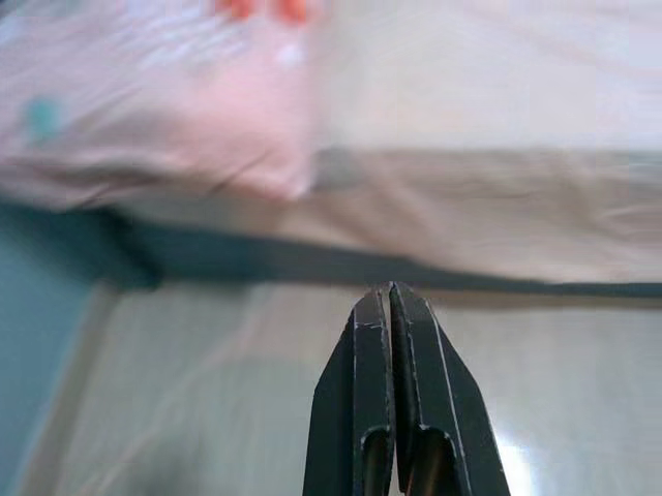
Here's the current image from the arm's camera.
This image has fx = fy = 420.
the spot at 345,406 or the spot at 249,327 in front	the spot at 345,406
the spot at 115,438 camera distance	78.4 centimetres
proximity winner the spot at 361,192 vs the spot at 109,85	the spot at 109,85
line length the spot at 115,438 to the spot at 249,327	31.8 centimetres
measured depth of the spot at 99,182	46.3 centimetres
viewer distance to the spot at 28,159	42.7 centimetres
